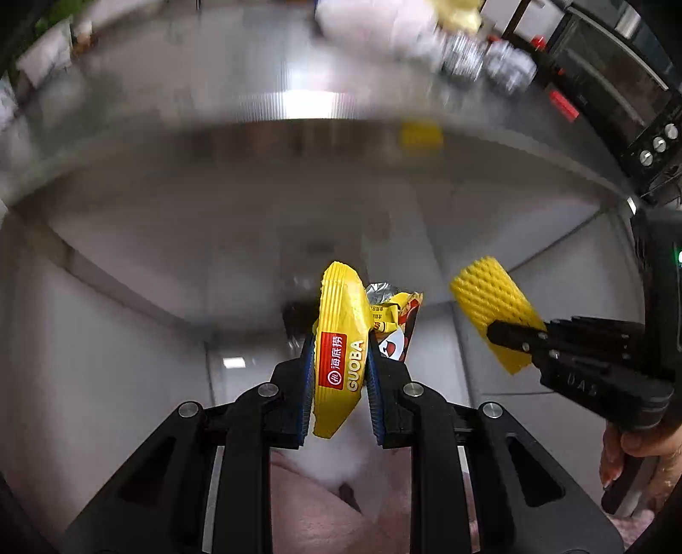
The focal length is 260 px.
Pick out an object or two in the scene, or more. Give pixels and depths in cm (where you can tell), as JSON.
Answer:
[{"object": "white bag", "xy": [375, 21]}, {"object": "counter", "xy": [298, 76], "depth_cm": 13.4}, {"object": "yellow wrapper", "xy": [341, 341], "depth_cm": 10.4}]

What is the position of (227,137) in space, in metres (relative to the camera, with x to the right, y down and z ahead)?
(-0.066, -0.080, 0.126)

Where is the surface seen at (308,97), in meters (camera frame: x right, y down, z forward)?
(-0.019, -0.102, 0.125)

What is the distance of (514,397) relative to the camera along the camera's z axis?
0.63 m

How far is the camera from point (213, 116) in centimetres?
10.9

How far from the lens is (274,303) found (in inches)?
21.13

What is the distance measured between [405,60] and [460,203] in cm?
16.2

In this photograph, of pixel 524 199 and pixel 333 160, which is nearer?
pixel 333 160

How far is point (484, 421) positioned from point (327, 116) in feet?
0.50

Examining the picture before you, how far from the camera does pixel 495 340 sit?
158mm

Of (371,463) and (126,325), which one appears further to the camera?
(371,463)

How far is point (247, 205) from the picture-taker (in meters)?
0.20

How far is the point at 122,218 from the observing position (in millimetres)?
166

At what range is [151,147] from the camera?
4.30 inches

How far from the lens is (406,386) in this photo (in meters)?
0.08

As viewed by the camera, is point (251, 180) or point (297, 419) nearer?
point (297, 419)

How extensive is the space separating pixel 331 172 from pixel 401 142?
0.06 m

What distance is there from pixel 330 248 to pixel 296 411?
26.7 cm
